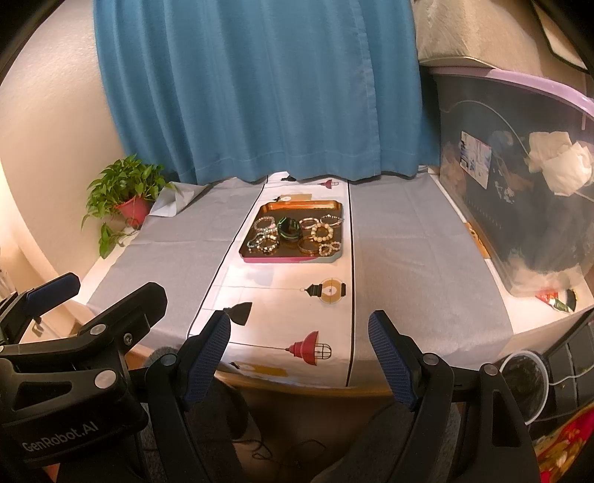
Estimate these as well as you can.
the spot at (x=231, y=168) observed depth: 88.6 cm
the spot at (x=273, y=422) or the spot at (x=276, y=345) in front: the spot at (x=276, y=345)
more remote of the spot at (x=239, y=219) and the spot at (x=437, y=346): the spot at (x=239, y=219)
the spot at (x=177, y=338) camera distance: 41.3 cm
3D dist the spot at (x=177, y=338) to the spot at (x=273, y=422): 53.6 cm
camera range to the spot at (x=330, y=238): 55.5 cm
